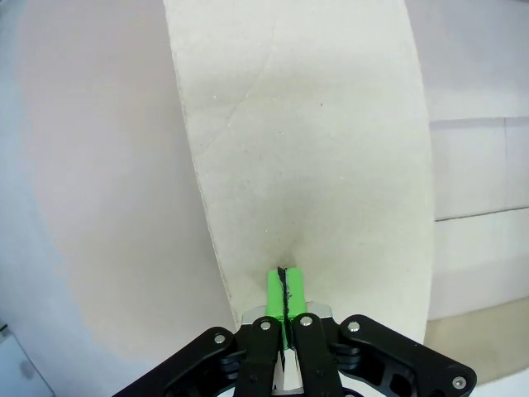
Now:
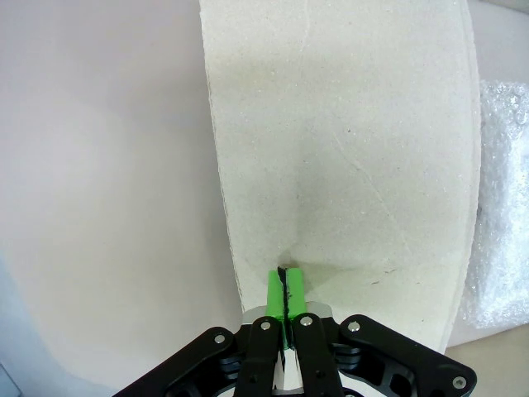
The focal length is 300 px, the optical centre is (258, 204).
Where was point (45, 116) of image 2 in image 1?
[82, 120]
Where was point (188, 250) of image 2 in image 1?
[204, 224]
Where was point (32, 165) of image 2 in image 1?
[72, 161]
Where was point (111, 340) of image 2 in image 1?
[140, 310]
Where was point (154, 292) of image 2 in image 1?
[176, 262]
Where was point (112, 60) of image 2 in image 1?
[135, 73]
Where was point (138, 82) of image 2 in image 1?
[157, 89]
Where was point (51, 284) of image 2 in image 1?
[88, 262]
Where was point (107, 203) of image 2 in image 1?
[136, 189]
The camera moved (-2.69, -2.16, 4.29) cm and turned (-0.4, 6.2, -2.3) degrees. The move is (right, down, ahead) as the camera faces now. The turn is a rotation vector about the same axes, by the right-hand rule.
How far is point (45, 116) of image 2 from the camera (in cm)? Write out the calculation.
Same point in image 1: (82, 120)
Lens distortion: too large to triangulate
Estimated depth ≈ 19.7 cm
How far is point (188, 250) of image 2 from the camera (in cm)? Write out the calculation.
Same point in image 1: (204, 224)
Lens distortion: small
Corrected for the turn = (204, 224) rotated by (0.4, -6.2, 2.3) degrees = (169, 219)
Disparity in y = 219 - 250 = -31 px
Pixels from centre = 219 - 204 = 15 px
Depth = (focal length × move down - pixels from centre × move ahead) / disparity = (300 × (-2.16) - 15 × 4.29) / (-31) = (-648 - 64.35) / (-31) = -712.35 / (-31) = 23.0 cm
